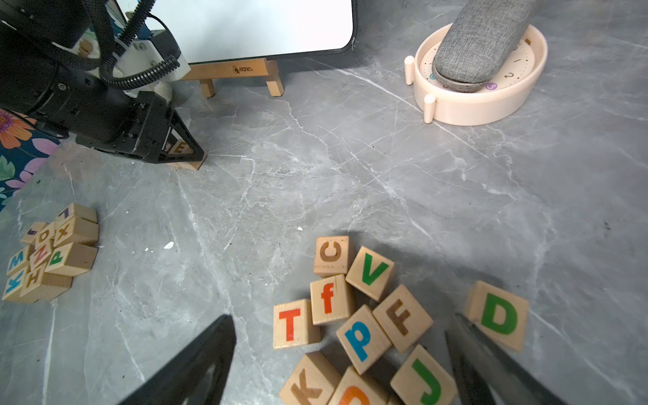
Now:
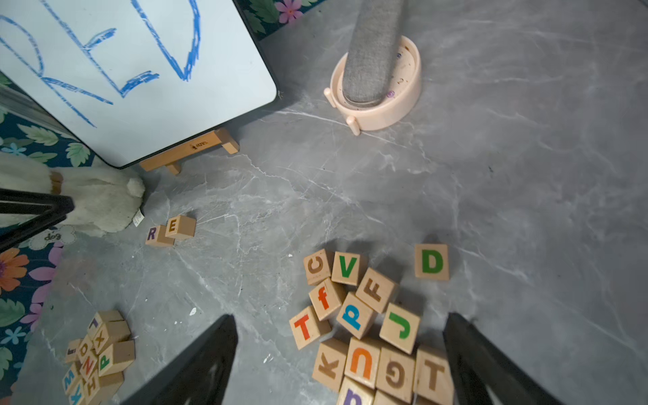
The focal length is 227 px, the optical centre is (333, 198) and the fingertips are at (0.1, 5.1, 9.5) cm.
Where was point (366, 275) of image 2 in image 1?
[395, 294]
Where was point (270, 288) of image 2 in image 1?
[264, 256]
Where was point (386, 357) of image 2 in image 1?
out of view
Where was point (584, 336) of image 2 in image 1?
out of view
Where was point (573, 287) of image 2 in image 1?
out of view
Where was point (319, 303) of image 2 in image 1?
[319, 301]
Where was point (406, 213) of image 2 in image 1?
[466, 237]
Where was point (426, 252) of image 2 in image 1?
[493, 298]
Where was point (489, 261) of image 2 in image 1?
[576, 349]
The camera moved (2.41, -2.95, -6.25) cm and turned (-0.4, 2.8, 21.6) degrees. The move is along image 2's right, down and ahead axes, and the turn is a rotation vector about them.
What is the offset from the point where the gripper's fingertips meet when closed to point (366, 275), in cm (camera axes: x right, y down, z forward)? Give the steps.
In image 1: (395, 294)
Lens distortion: small
With the camera's turn undone = (395, 294) rotated by (0.4, -2.8, -21.6) degrees = (413, 264)
Shift in x = 413 − 366 = 47 px
Pixels from centre = 413 − 333 = 80 px
Depth = (focal length × move right − pixels from centre × move ahead) ÷ shift = (227 × 2.41 − 80 × (-6.25)) ÷ 47 = (547.07 − (-500)) ÷ 47 = 1047.07 ÷ 47 = 22.3 cm
Right of the camera ≈ 3.3 cm
Down from the camera ≈ 7.1 cm
From the fingertips = (right, down, depth) − fingertips = (3.3, 7.1, 22.3) − (0.1, 5.1, 9.5) = (3.2, 2.0, 12.8) cm
Between the fingers? no
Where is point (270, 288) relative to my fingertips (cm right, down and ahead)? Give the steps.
In image 1: (264, 256)
Lens distortion: small
With the camera's turn undone = (264, 256) rotated by (0.4, -2.8, -21.6) degrees = (279, 279)
Shift in x = 279 − 270 = 9 px, too small to triangulate
Depth ≈ 30.3 cm
Right of the camera ≈ -8.3 cm
Down from the camera ≈ 11.2 cm
From the fingertips = (right, down, depth) − fingertips = (-8.3, 11.2, 30.3) − (0.1, 5.1, 9.5) = (-8.4, 6.1, 20.8) cm
Between the fingers? no
